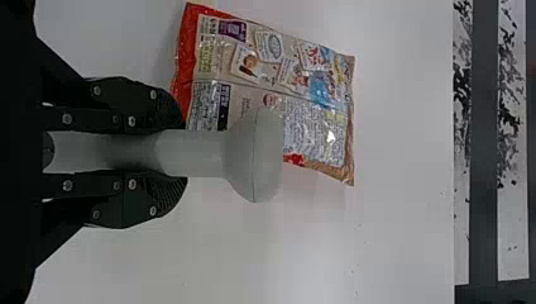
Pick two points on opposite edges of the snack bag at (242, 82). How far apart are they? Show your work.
Real size ≈ 20.4 cm
Edge pixels: (176, 60), (352, 121)
Size in pixels = sqrt((352 - 176)^2 + (121 - 60)^2) = 186 px
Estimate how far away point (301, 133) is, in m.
0.279
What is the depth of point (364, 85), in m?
0.405
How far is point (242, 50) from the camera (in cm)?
27.7
